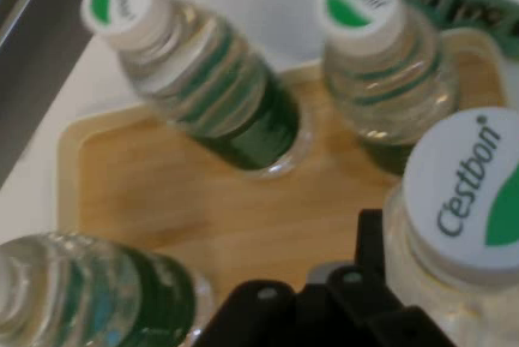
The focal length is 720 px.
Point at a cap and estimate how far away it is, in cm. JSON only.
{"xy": [492, 185], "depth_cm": 14.4}
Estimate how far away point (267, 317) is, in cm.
12.5
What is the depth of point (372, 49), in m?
0.279
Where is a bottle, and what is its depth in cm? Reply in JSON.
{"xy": [387, 69], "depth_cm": 29.4}
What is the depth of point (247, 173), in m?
0.445
